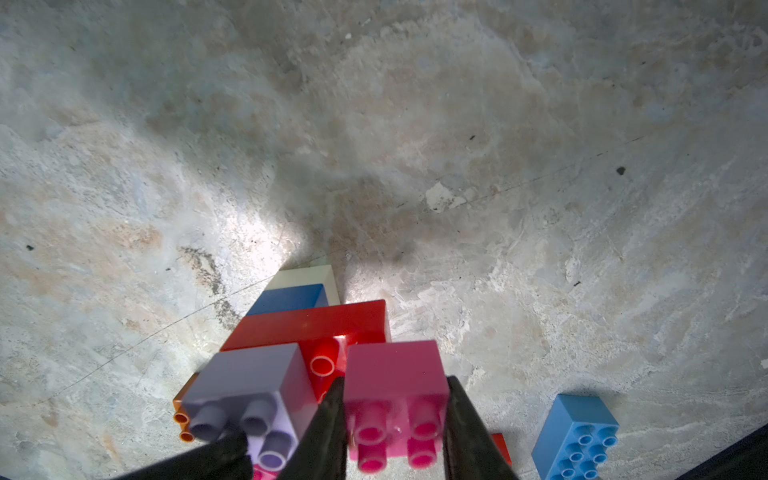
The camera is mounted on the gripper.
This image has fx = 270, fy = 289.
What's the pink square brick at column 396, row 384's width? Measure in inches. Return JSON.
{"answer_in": 1.1}
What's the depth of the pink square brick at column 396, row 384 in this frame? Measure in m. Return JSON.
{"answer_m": 0.078}
